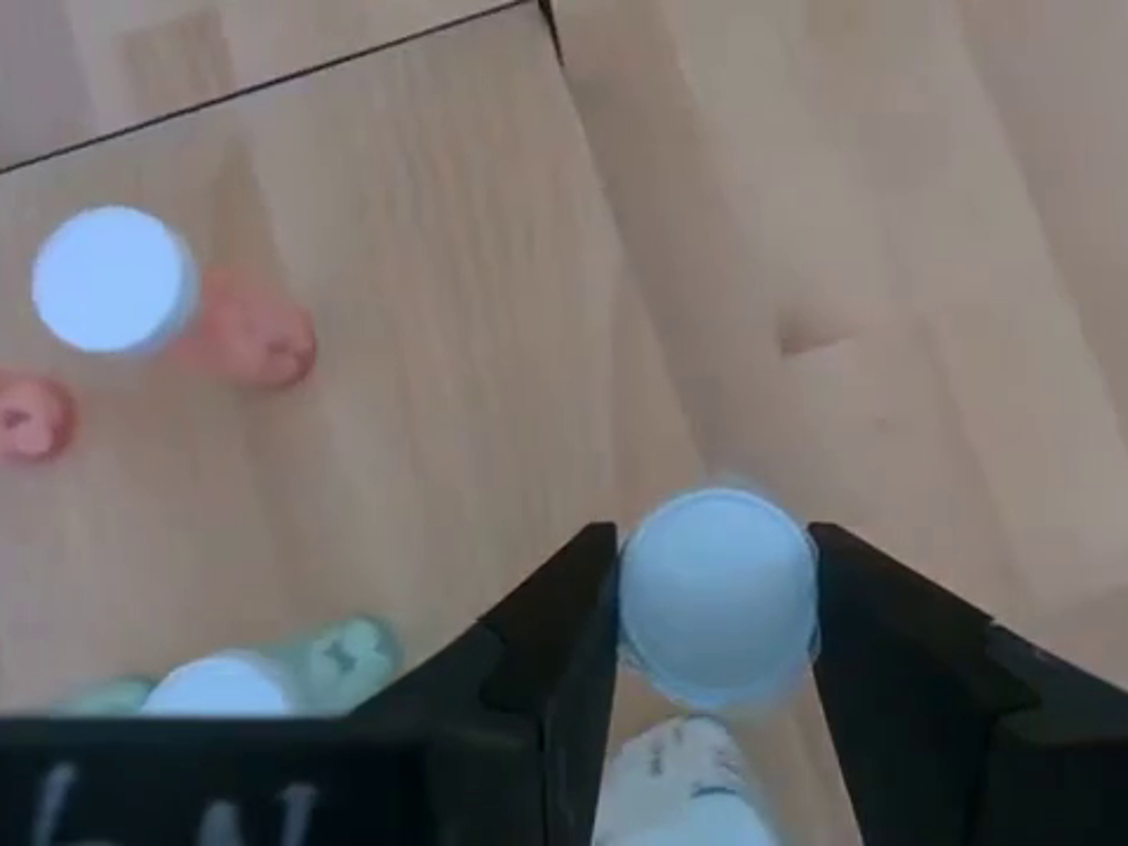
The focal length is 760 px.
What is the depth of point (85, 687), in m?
0.185
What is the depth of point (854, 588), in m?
0.085
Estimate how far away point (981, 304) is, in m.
0.242
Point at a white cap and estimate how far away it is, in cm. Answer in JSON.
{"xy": [116, 266], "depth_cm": 13.4}
